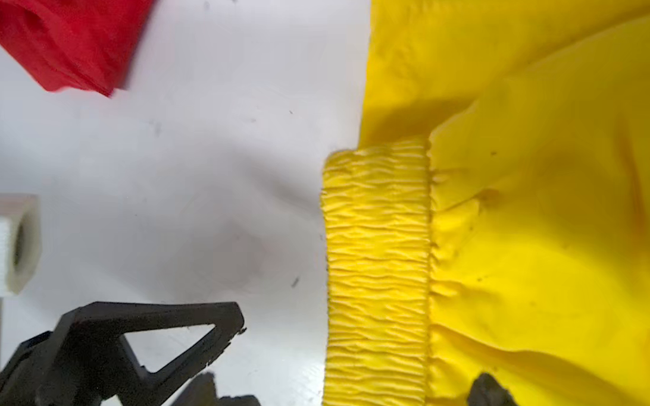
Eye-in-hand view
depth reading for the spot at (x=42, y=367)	18.4 centimeters
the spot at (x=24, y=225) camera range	15.6 centimeters
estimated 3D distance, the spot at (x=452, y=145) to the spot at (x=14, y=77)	44.0 centimeters
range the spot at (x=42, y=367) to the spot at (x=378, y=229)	15.4 centimeters
